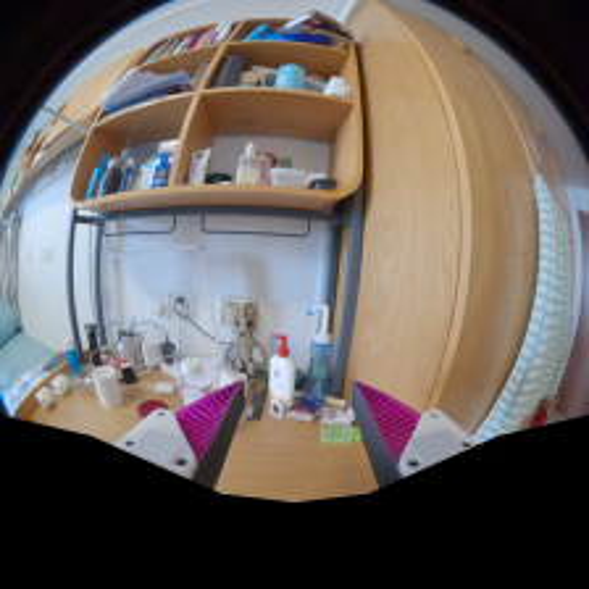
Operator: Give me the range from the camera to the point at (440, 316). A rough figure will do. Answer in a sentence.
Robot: It's roughly 27cm from the lens.
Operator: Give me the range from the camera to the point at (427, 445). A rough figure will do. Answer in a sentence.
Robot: It's roughly 7cm from the lens.
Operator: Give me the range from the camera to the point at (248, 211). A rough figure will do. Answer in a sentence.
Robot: It's roughly 56cm from the lens.
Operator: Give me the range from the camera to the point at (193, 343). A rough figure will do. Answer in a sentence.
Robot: It's roughly 72cm from the lens.
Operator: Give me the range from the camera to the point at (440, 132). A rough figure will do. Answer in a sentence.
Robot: It's roughly 22cm from the lens.
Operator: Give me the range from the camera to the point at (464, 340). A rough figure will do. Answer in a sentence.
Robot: It's roughly 23cm from the lens.
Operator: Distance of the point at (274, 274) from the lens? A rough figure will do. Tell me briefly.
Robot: Looks like 73cm.
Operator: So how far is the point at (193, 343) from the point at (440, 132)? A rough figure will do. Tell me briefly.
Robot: Looks like 86cm.
